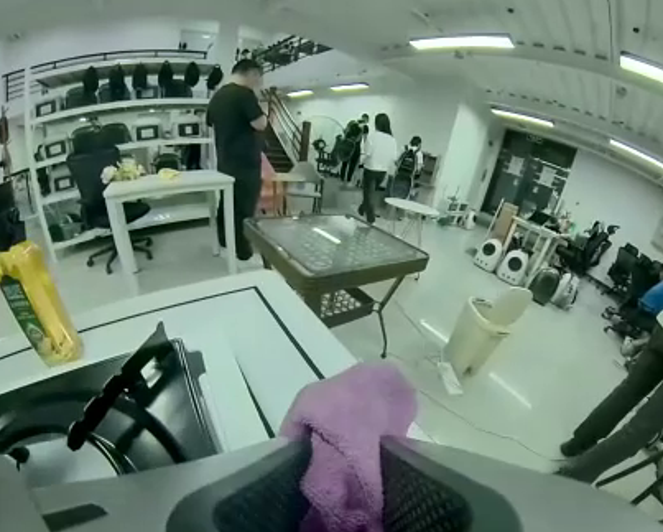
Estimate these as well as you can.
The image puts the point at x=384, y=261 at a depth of 0.93 m.
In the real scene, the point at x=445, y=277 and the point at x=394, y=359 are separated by 1.56 m, point to point.
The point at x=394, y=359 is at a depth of 1.36 m.
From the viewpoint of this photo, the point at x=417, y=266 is 1.02 m away.
